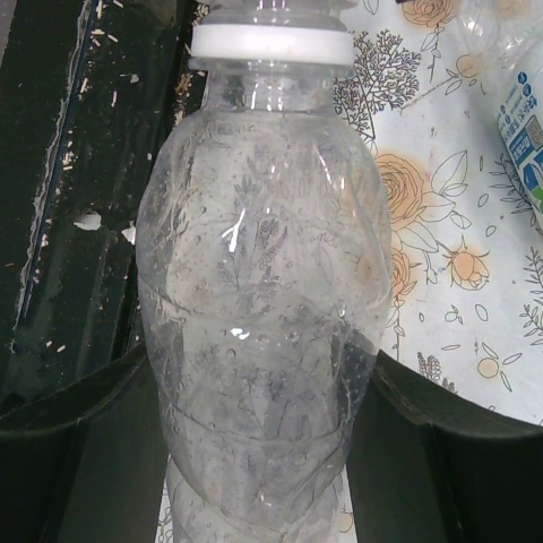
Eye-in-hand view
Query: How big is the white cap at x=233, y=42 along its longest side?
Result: 2.9 cm.
